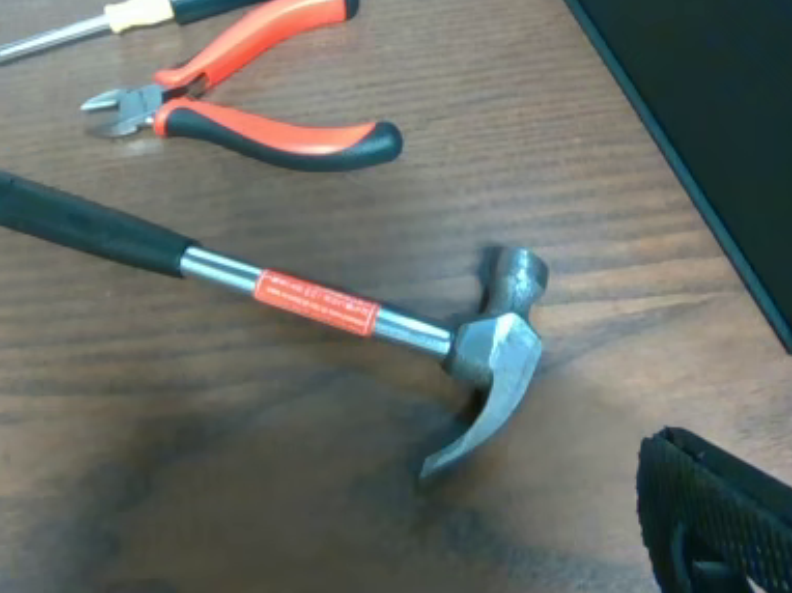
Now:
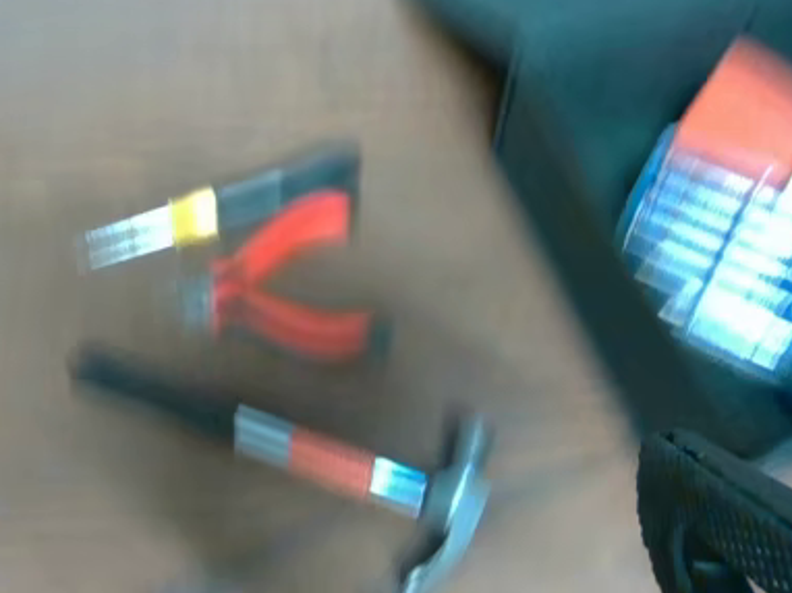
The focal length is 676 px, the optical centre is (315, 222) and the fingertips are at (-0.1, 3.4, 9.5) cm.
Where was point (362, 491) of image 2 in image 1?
[362, 346]
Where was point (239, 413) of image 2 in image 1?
[188, 256]
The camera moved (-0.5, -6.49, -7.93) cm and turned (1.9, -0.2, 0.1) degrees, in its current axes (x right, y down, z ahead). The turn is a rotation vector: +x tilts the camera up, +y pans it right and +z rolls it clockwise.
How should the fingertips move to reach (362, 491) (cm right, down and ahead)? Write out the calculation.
Same point in image 1: (362, 346)
Lens distortion: small
Without the rotation = (362, 346) rotated by (-1.9, 0.2, -0.1) degrees = (365, 369)
Disparity in y = 369 - 491 = -122 px
Pixels from centre = 369 - 222 = 147 px
Depth = (focal length * move down - pixels from centre * move ahead) / disparity = (676 * (-6.49) - 147 * (-7.93)) / (-122) = (-4387.24 - (-1165.71)) / (-122) = -3221.53 / (-122) = 26.4 cm
Right of the camera = (x - centre x) * depth / focal length = (362 - 315) * 26.4 / 676 = 1.8 cm
Down from the camera = (y - centre y) * depth / focal length = (491 - 222) * 26.4 / 676 = 10.5 cm
Offset = (right, down, depth) - fingertips = (1.8, 10.5, 26.4) - (-0.1, 3.4, 9.5) = (1.9, 7.1, 16.9) cm
Between the fingers? no
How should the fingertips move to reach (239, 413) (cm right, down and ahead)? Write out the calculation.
Same point in image 1: (188, 256)
Lens distortion: small
Without the rotation = (188, 256) rotated by (-1.9, 0.2, -0.1) degrees = (190, 279)
Disparity in y = 279 - 413 = -134 px
Pixels from centre = 279 - 222 = 57 px
Depth = (focal length * move down - pixels from centre * move ahead) / disparity = (676 * (-6.49) - 57 * (-7.93)) / (-134) = (-4387.24 - (-452.01)) / (-134) = -3935.23 / (-134) = 29.4 cm
Right of the camera = (x - centre x) * depth / focal length = (239 - 315) * 29.4 / 676 = -3.3 cm
Down from the camera = (y - centre y) * depth / focal length = (413 - 222) * 29.4 / 676 = 8.3 cm
Offset = (right, down, depth) - fingertips = (-3.3, 8.3, 29.4) - (-0.1, 3.4, 9.5) = (-3.2, 4.9, 19.9) cm
Between the fingers? no
